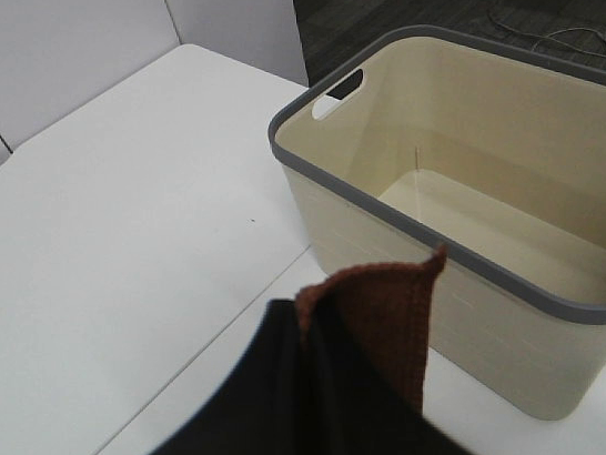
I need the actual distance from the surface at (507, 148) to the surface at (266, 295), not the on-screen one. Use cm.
Roughly 33.3 cm in a straight line.
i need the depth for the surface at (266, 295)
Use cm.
The depth is 66.8 cm.
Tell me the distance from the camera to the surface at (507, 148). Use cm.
Somewhere near 63.8 cm.
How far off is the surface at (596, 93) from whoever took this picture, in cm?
52.3 cm or so.
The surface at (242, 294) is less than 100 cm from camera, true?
Yes.
